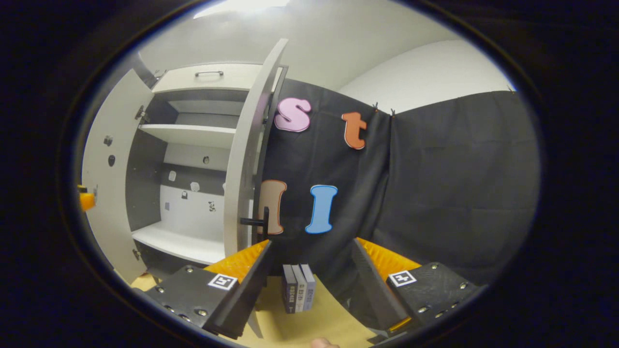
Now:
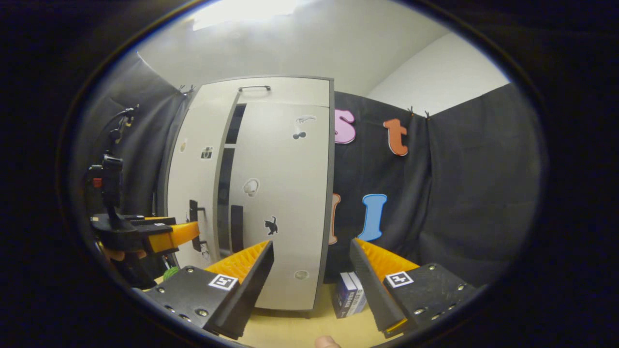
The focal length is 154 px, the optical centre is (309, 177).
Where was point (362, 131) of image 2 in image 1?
[317, 121]
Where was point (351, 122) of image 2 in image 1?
[307, 111]
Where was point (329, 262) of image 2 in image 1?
[276, 253]
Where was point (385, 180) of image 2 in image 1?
[336, 172]
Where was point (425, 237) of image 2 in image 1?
[380, 234]
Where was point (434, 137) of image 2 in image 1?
[396, 134]
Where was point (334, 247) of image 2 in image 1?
[279, 237]
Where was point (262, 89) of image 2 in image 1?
[215, 74]
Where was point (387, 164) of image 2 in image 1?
[340, 156]
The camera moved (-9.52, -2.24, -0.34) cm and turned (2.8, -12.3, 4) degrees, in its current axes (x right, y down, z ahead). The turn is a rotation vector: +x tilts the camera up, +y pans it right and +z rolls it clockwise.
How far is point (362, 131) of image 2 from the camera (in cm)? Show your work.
Match in image 1: (317, 121)
Lens distortion: too large to triangulate
Depth by eye ≈ 73.0 cm
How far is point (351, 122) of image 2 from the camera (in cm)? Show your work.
Match in image 1: (307, 111)
Lens distortion: too large to triangulate
Depth by eye ≈ 72.5 cm
